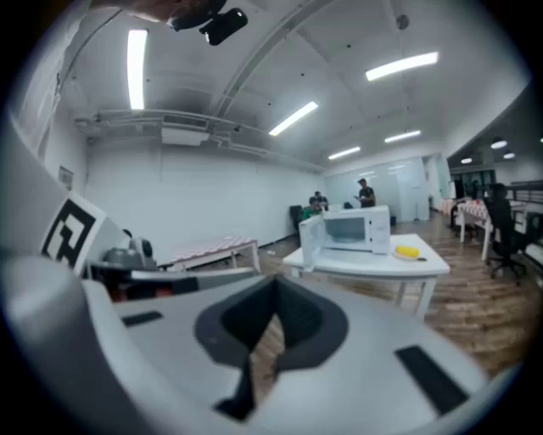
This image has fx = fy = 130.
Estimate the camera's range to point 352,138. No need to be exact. 4.6 m
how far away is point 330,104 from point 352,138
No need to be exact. 2.6 m
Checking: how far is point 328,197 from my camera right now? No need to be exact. 6.0 m
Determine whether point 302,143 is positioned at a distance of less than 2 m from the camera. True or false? false
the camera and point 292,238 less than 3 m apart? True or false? false
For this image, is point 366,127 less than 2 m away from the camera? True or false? false
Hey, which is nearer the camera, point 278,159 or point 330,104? point 330,104
